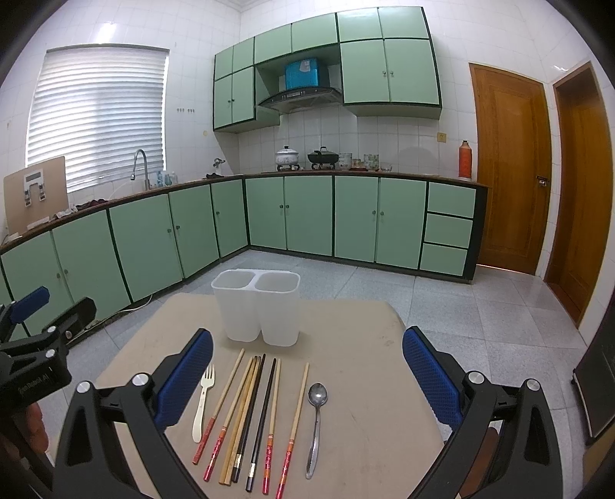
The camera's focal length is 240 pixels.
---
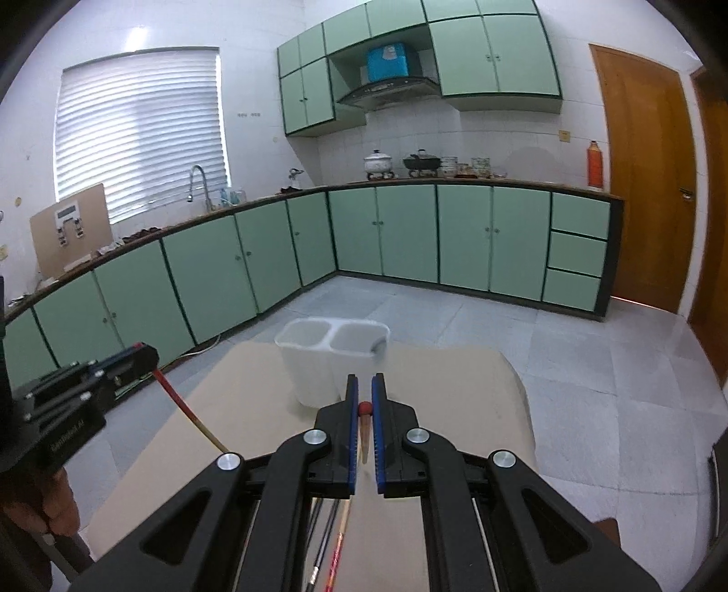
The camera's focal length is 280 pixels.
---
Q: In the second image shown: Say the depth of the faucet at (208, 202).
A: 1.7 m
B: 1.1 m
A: A
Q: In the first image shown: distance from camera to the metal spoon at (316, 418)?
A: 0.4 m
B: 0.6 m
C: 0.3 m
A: C
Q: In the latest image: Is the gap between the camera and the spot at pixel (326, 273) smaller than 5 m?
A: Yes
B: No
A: A
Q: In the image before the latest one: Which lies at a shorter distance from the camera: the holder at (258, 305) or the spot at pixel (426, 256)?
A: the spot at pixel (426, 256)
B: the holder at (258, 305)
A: B
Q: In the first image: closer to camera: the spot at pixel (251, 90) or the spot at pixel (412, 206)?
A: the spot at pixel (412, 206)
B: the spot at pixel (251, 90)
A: A
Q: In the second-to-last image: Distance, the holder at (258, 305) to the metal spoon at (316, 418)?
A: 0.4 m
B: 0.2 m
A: B
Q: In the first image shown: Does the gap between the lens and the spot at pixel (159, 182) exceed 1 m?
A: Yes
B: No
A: A
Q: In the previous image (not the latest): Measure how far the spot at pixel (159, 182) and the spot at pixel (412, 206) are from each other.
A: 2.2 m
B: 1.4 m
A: A
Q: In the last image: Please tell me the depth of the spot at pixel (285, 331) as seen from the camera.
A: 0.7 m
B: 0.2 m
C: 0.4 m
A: C
